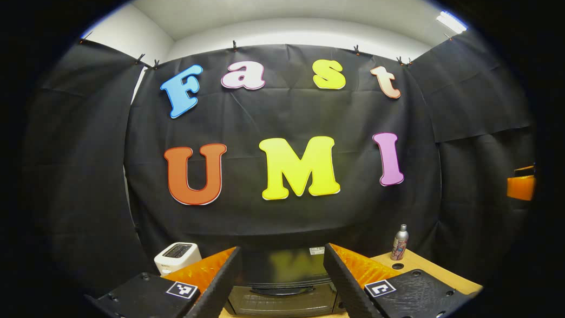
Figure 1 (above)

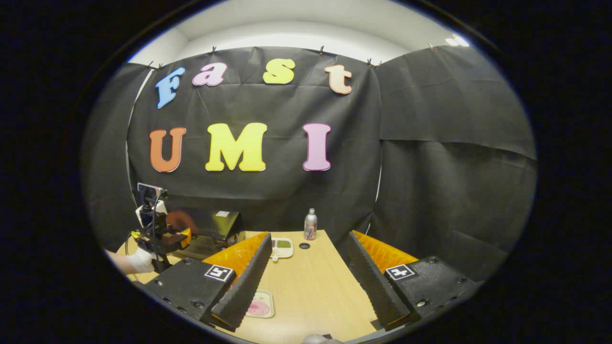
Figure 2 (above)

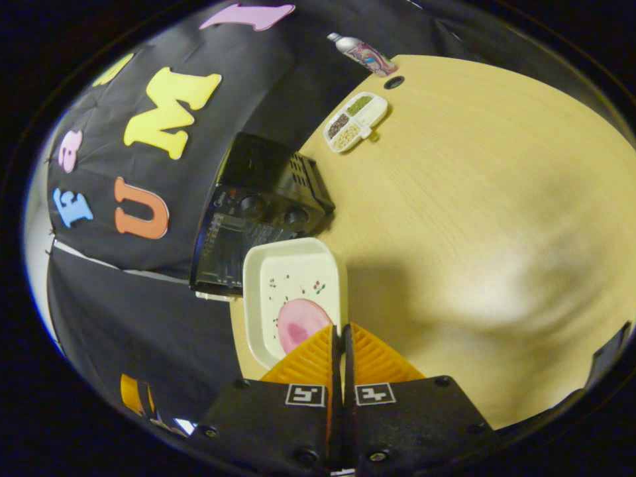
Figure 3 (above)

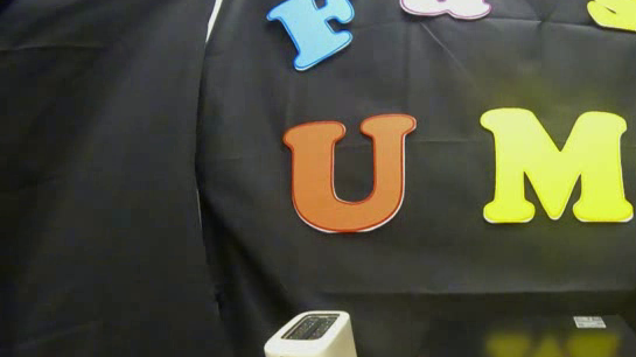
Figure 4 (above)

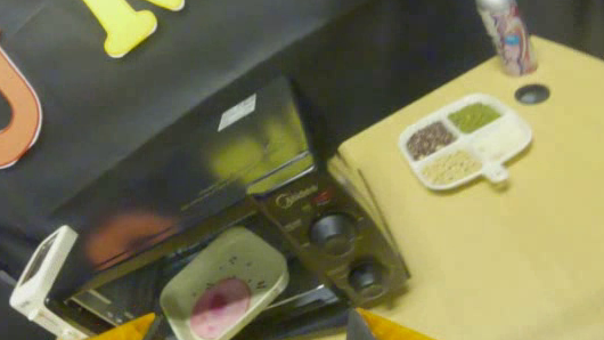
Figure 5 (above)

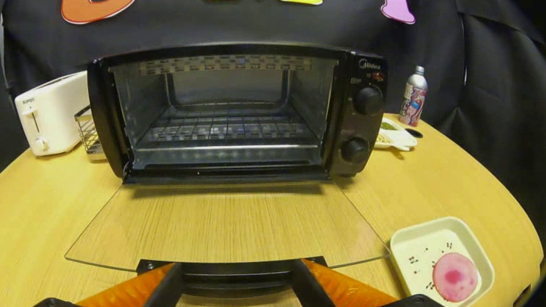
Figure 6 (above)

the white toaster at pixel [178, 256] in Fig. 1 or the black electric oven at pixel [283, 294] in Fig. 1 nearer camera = black electric oven
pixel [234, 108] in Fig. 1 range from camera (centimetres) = 76
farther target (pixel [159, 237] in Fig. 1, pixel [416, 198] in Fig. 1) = pixel [416, 198] in Fig. 1
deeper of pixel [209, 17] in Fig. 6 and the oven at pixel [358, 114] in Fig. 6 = pixel [209, 17] in Fig. 6
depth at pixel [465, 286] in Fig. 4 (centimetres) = 70
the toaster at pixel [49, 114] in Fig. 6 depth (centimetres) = 26
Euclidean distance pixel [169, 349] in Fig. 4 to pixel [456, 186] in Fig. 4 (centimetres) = 78
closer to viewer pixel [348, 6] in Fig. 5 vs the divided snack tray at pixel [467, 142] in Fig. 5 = divided snack tray at pixel [467, 142] in Fig. 5
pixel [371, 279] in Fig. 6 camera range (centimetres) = 18
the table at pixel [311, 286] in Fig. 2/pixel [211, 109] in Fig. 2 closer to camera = table at pixel [311, 286] in Fig. 2
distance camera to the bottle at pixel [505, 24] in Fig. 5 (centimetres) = 43
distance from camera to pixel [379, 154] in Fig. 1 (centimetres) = 73
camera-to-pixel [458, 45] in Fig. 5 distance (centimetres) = 62
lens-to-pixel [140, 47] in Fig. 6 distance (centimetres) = 48
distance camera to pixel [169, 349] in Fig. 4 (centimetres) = 76
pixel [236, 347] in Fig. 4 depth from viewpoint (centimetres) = 90
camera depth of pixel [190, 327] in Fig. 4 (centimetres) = 82
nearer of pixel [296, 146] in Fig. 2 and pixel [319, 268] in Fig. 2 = pixel [319, 268] in Fig. 2
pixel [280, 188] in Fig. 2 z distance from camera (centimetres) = 83
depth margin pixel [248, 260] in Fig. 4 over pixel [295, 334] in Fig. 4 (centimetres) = 31
